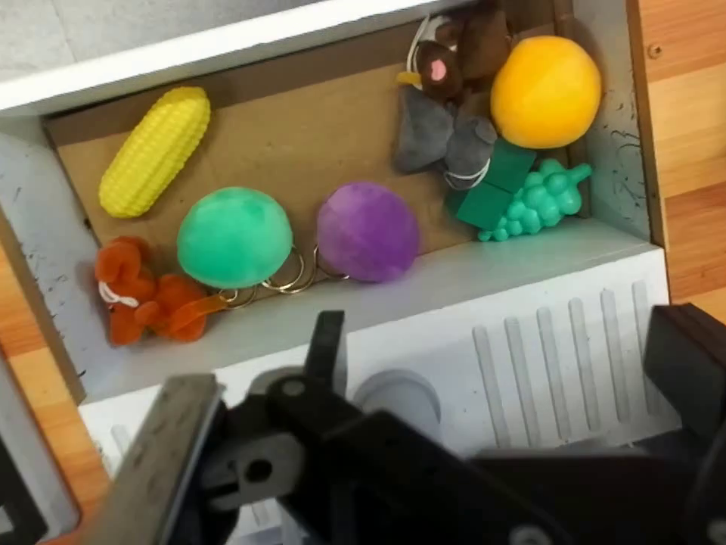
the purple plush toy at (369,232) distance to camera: 347 mm
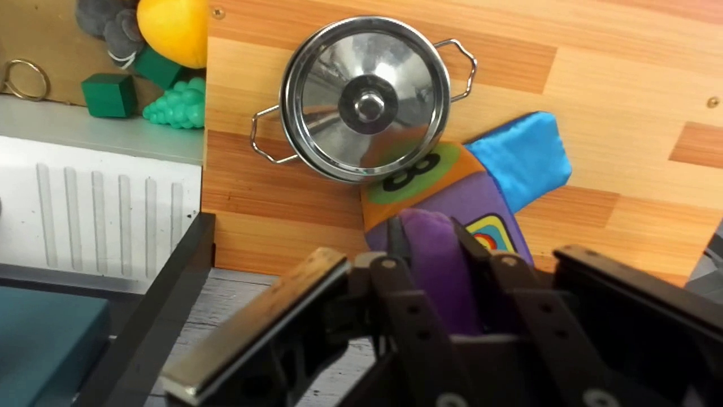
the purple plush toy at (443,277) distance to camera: 136 mm
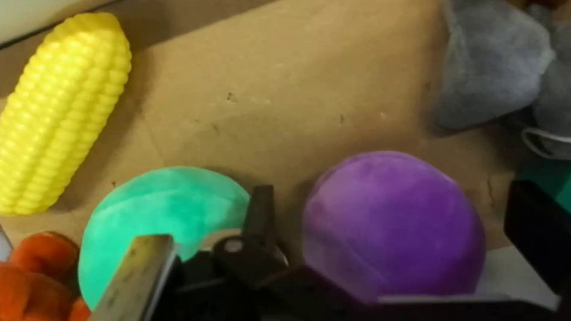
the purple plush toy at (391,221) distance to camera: 148 mm
